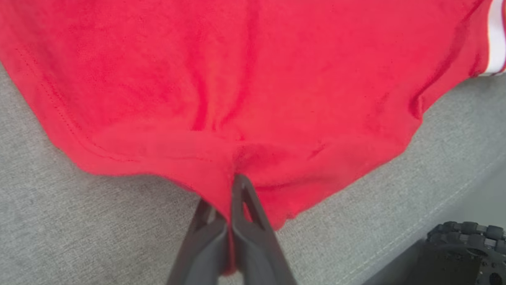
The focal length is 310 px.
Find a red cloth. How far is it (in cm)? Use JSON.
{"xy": [220, 50], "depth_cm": 19.8}
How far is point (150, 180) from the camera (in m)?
0.180
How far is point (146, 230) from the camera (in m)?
0.174
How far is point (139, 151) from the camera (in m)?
0.163
